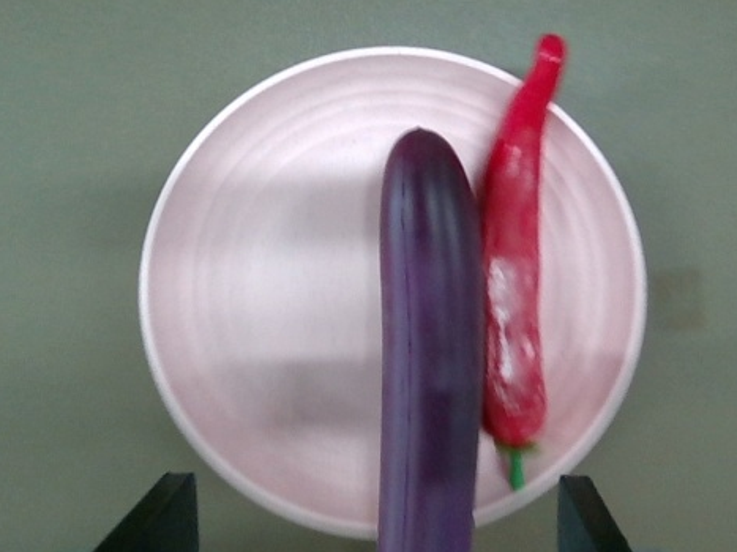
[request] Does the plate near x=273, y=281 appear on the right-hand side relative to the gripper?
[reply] no
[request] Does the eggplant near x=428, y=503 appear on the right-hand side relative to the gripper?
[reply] yes
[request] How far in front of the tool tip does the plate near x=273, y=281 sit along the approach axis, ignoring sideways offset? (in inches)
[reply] 3.8 inches along the approach axis.
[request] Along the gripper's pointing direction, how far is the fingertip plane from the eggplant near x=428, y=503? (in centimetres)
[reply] Estimated 3.4 centimetres.
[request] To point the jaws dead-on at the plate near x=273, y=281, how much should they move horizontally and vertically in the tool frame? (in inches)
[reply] It's 2.0 inches left and 1.7 inches up in the gripper's frame.
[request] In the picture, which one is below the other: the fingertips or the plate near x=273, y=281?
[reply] In the picture, the fingertips are below the plate near x=273, y=281.
